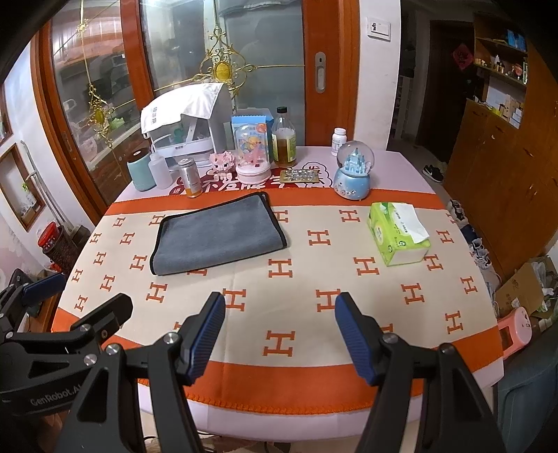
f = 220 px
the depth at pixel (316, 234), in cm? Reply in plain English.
In this image, the depth of pixel (316, 234) is roughly 47.3 cm.
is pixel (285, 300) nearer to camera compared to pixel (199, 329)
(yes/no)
no
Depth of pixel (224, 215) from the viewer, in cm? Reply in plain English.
The photo places pixel (224, 215) at a depth of 51.2 cm.
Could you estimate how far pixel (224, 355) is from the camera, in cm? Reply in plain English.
From the lens, pixel (224, 355) is about 30.8 cm away.
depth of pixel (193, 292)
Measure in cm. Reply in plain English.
The camera sees pixel (193, 292) at a depth of 38.9 cm.
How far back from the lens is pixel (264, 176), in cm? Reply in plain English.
Seen from the camera, pixel (264, 176) lies at a depth of 61.5 cm.
